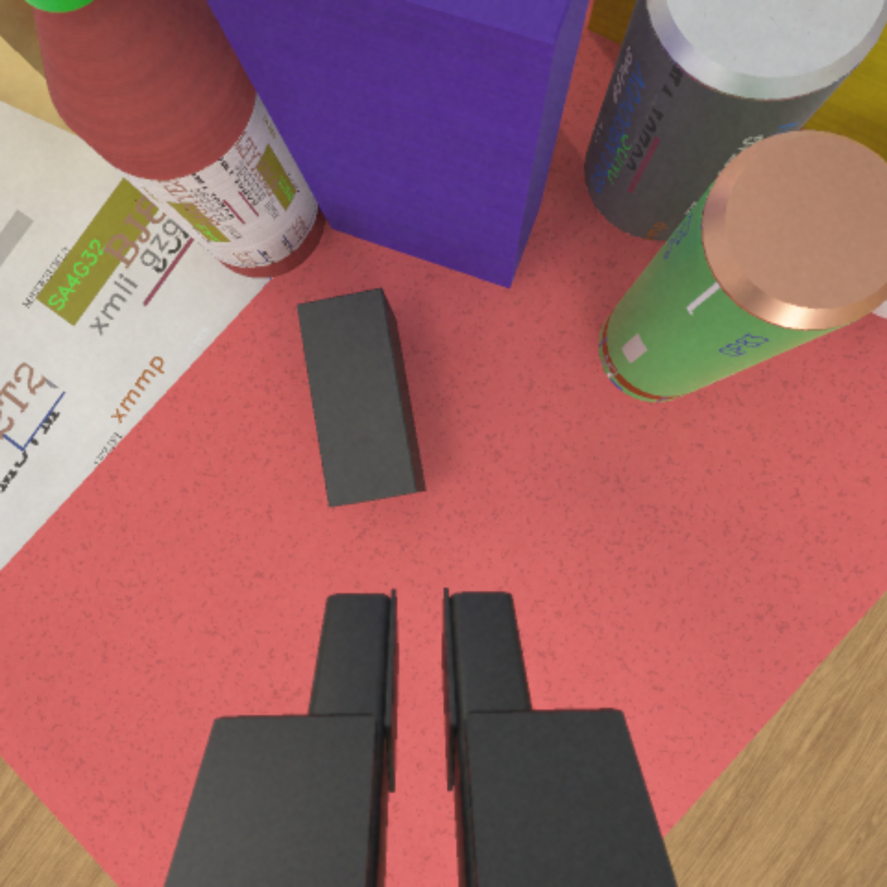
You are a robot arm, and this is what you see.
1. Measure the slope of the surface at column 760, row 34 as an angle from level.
0 degrees
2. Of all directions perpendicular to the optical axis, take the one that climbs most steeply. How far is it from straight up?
85 degrees
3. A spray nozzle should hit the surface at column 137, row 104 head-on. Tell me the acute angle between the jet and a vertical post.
59 degrees
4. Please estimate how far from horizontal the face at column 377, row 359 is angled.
0 degrees
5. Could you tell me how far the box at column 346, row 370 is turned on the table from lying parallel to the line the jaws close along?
80 degrees
